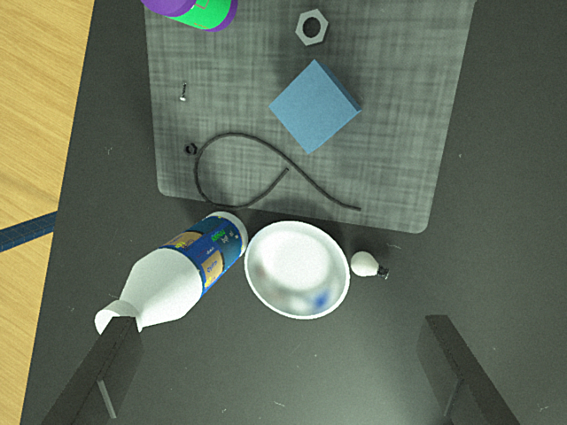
distance from fingertips to the bulb at 368,266:
22.2 centimetres
TCP correction for the bolt at 183,92:
left 10.2 centimetres, up 5.4 centimetres
required lateral move for the nut at 188,151:
left
finger alignment to the cube at 314,106:
right 2.9 centimetres, up 5.5 centimetres
